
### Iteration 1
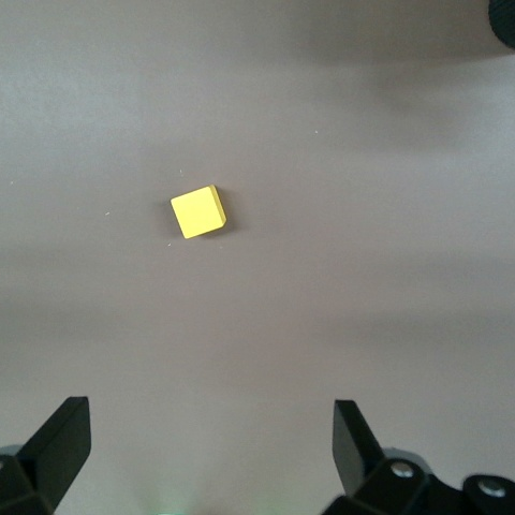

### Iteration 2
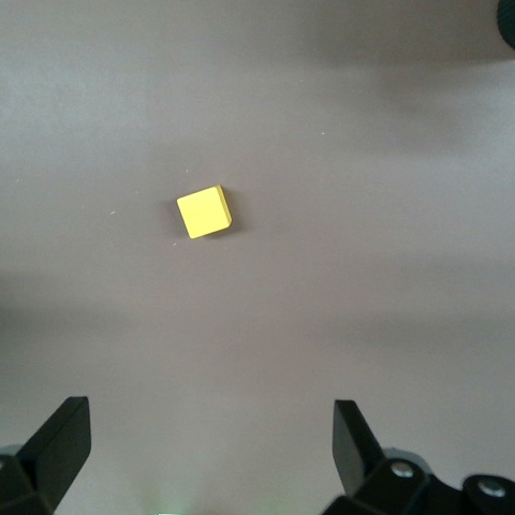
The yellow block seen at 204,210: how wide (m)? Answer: ~0.054 metres
